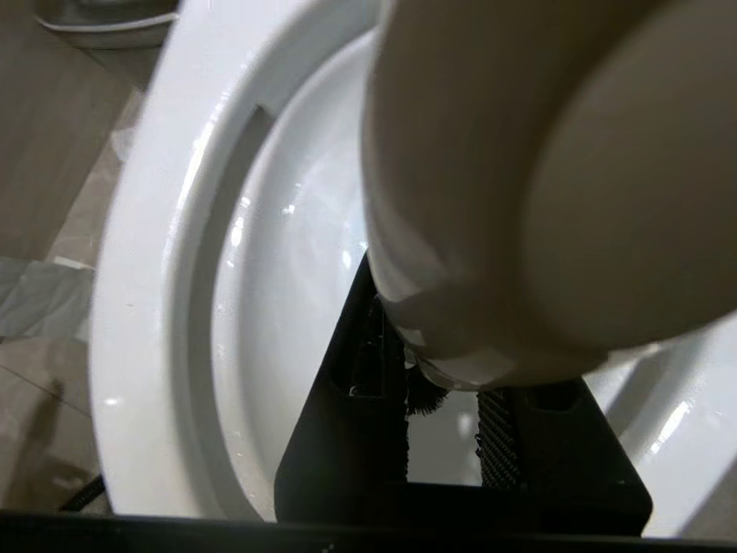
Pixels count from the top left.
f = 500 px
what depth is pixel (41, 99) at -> The camera is 0.590 metres from pixel (41, 99).
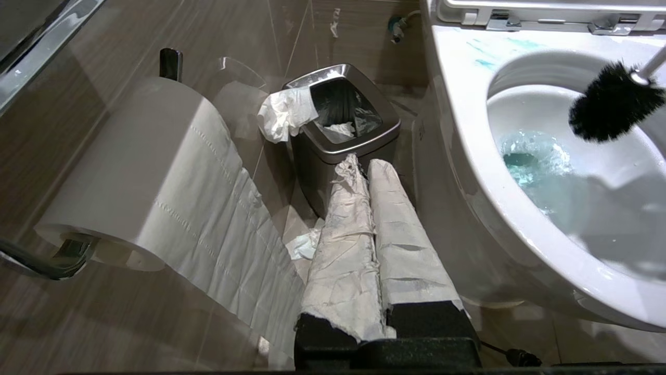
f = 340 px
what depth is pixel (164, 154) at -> The camera is 0.193 metres from pixel (164, 154).
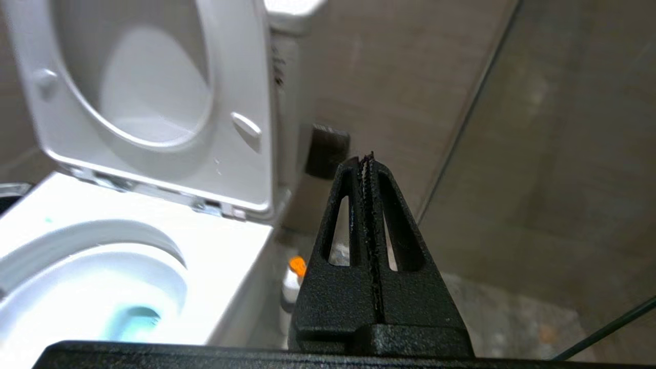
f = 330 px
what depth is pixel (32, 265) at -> The camera is 0.502 metres from pixel (32, 265).
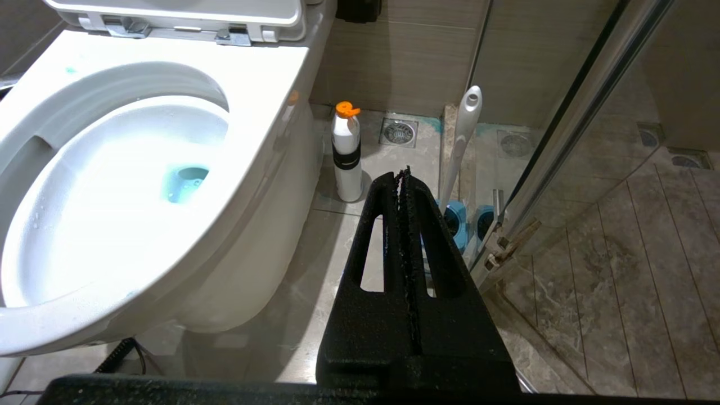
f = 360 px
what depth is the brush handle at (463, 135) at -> The camera is 0.475 metres from the brush handle at (463, 135).
